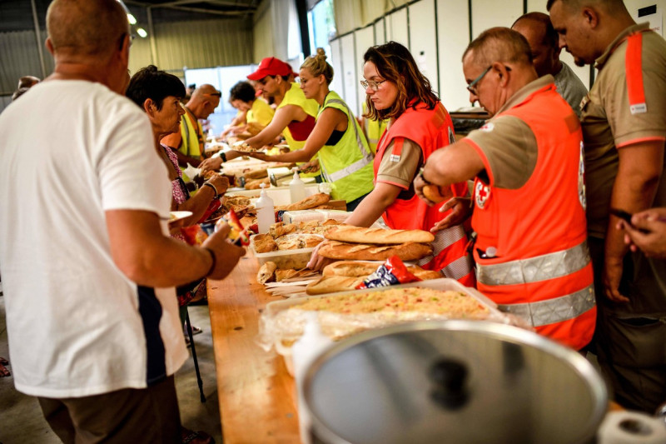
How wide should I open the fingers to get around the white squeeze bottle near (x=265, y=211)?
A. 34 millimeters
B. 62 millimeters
B
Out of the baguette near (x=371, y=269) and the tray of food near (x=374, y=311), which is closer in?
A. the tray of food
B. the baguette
A
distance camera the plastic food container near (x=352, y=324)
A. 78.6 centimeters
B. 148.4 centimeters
B
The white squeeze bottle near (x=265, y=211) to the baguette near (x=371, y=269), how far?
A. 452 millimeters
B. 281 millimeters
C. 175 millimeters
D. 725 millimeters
D
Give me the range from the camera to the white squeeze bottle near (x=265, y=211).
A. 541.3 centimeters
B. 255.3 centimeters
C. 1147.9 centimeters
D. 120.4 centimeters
B
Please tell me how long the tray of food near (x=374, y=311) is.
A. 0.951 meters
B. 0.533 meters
B
